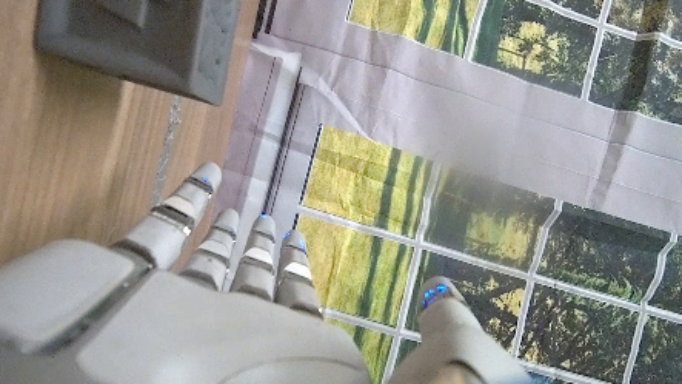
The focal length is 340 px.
What's the depth of the point at (288, 121) in this frame? A rough figure will do. 518 mm
what is distance of the point at (393, 364) to the camera
A rough figure will do. 529 mm
What distance separates the point at (270, 50) from the camera? A rough figure will do. 522 mm
How far back from the lens is the point at (28, 171)? A rough figure will do. 115 mm
Compute the norm of the vector from the point at (368, 33) to the point at (448, 39). A rough figure will do. 122 mm
Tell me how far into the scene the point at (448, 39) sits, measured from the camera. A rough figure will do. 555 mm
